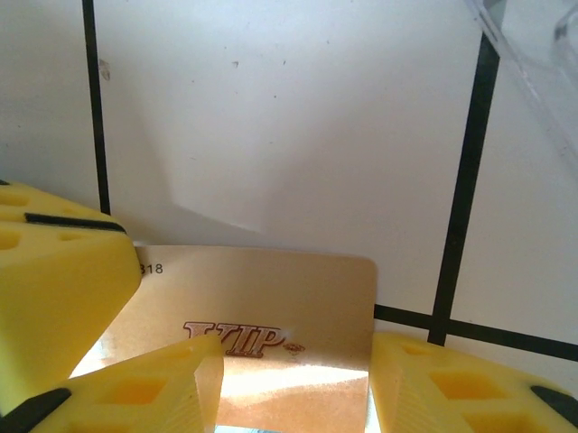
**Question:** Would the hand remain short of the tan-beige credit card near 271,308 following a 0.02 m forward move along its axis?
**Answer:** no

